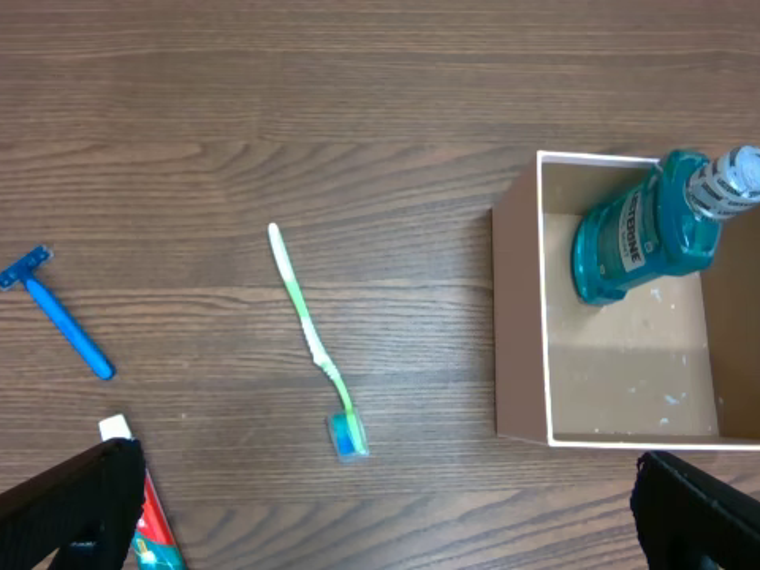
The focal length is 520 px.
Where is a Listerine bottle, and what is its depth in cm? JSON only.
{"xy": [646, 236], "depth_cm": 31.4}
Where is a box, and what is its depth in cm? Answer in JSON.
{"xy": [678, 369], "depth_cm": 41.5}
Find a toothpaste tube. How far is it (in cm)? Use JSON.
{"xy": [151, 532], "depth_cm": 33.9}
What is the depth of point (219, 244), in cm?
40.3
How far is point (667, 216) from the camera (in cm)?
29.7
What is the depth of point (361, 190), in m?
0.425
